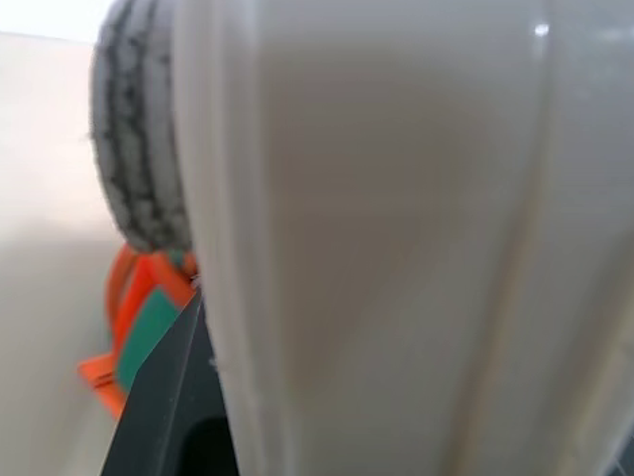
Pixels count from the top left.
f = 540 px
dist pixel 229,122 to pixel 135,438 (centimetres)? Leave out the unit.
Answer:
3.7
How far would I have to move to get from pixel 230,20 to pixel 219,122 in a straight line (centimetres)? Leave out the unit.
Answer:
1.0
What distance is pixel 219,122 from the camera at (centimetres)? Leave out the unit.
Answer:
5.5
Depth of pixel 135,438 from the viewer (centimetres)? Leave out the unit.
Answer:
6.1
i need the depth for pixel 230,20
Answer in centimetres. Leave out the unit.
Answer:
5.4
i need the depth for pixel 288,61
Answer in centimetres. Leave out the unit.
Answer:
5.5
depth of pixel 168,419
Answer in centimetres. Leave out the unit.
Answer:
6.2
